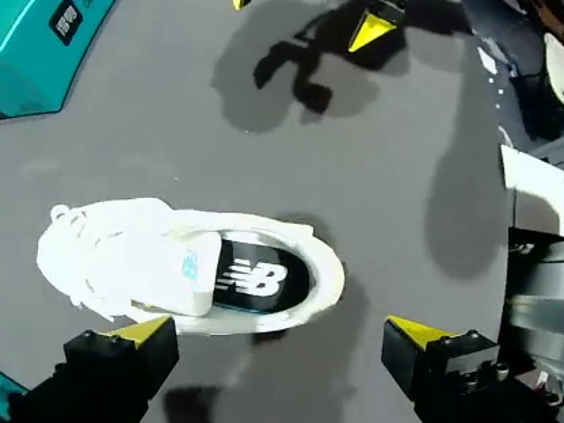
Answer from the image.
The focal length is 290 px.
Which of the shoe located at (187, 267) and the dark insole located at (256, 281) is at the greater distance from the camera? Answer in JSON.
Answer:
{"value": "dark insole"}
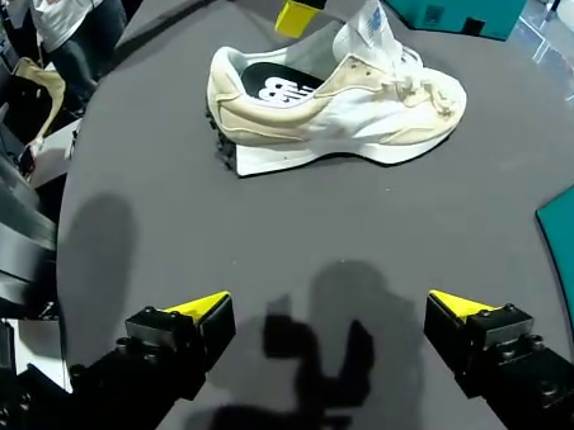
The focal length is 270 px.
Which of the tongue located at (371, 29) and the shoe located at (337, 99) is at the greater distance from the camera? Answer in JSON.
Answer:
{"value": "shoe"}
